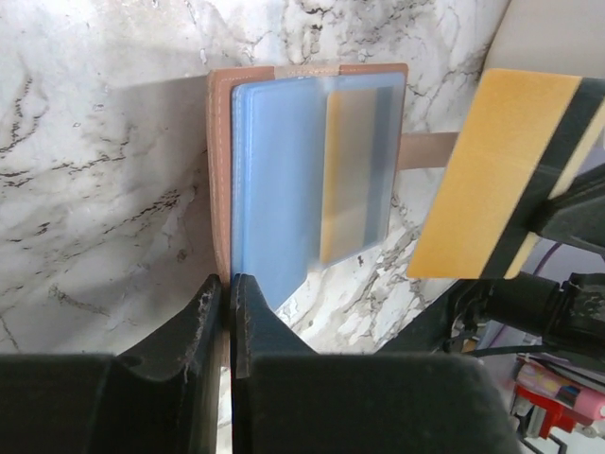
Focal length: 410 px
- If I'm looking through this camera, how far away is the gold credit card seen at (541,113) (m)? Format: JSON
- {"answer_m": 0.138}
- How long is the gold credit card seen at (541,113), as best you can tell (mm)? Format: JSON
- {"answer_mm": 84}
